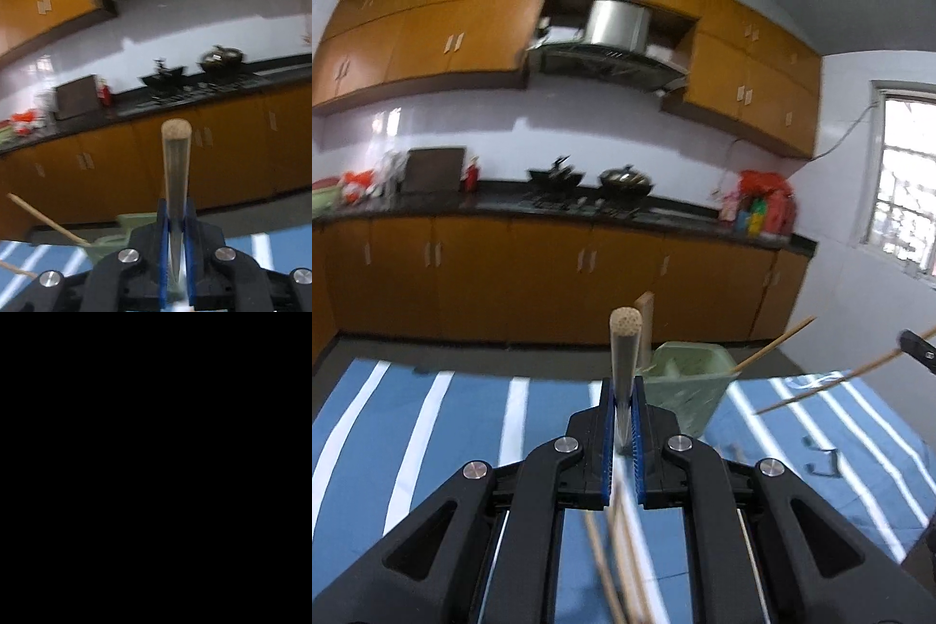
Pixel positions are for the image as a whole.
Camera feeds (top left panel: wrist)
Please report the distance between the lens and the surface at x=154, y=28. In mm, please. 1775 mm
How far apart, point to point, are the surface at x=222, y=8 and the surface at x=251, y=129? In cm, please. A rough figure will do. 99 cm
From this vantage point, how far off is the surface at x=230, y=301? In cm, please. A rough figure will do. 6 cm
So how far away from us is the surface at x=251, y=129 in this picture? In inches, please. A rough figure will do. 54 in
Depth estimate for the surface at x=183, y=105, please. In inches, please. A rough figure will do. 54 in
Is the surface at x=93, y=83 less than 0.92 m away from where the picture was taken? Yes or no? no
